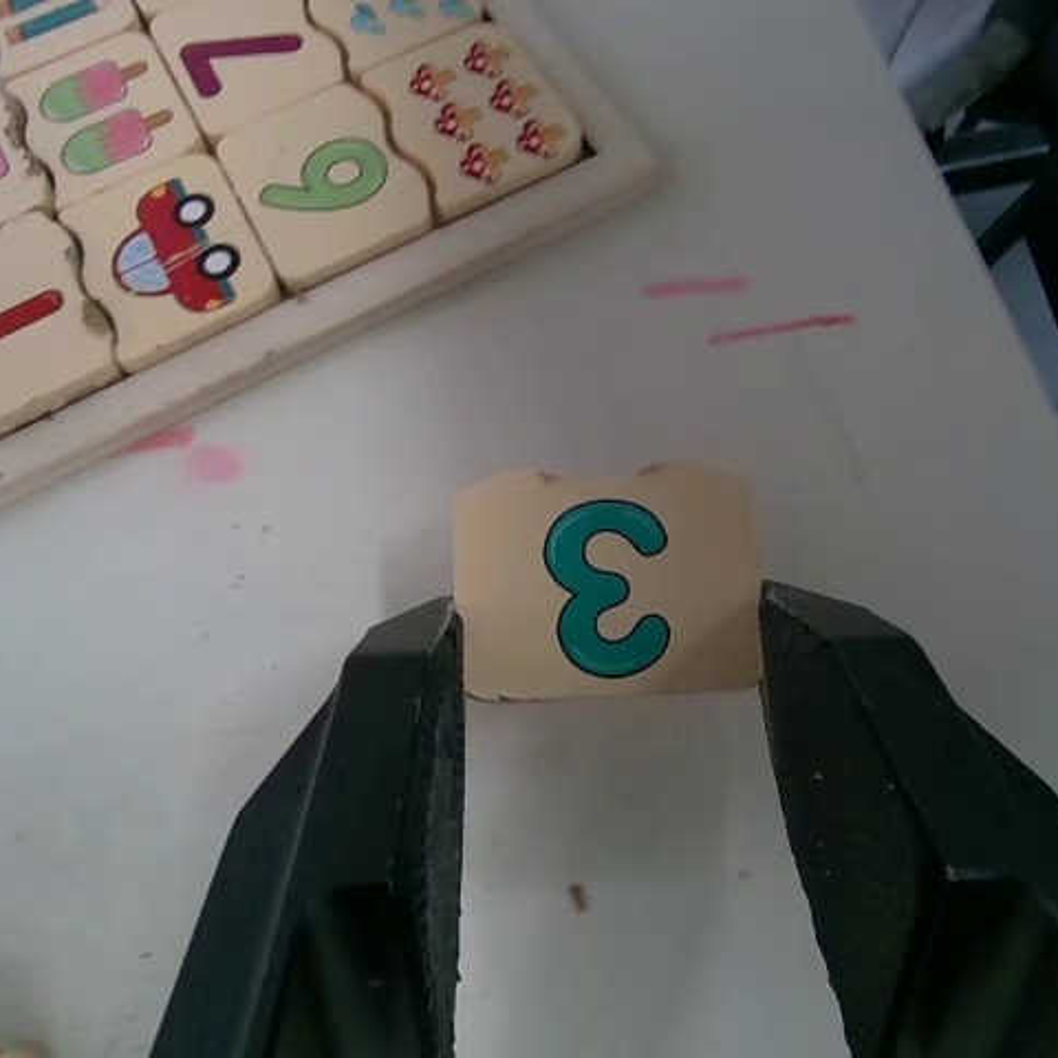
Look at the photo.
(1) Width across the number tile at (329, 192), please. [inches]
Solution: 1.0 inches
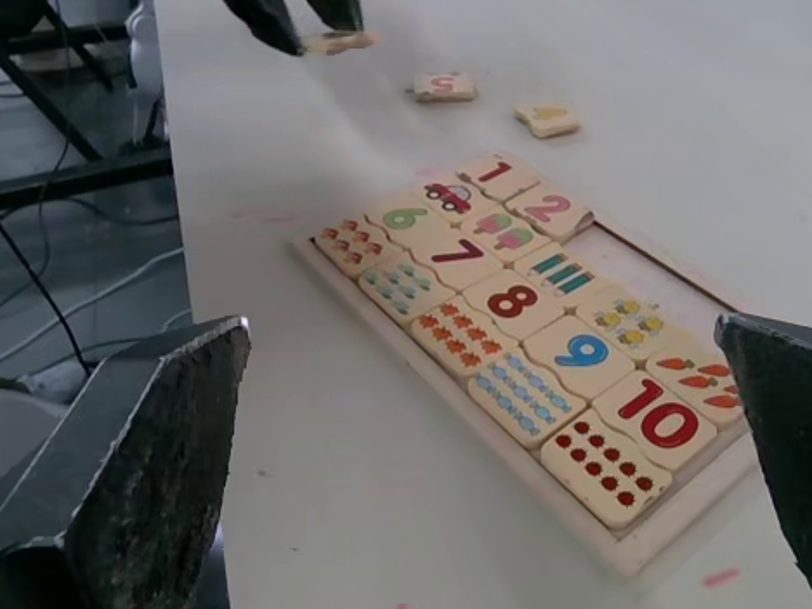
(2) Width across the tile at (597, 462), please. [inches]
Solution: 1.4 inches
